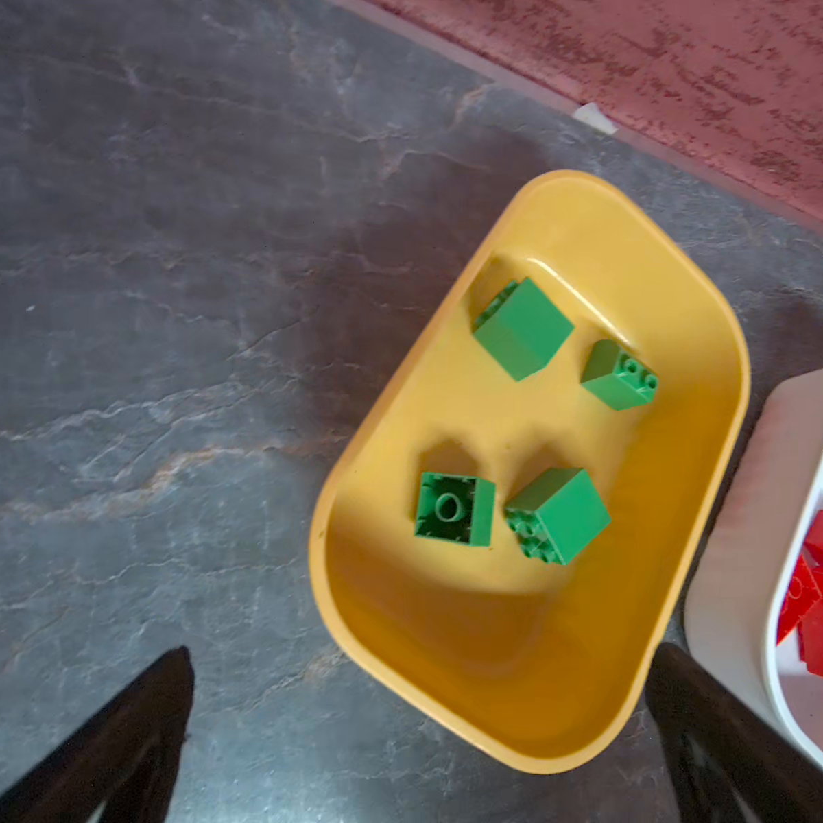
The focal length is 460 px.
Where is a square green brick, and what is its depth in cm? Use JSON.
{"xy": [523, 330], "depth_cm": 24.9}
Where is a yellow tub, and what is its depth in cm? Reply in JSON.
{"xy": [509, 644], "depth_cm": 25.1}
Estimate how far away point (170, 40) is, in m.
0.247
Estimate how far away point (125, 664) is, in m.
0.201
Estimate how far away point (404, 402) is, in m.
0.253
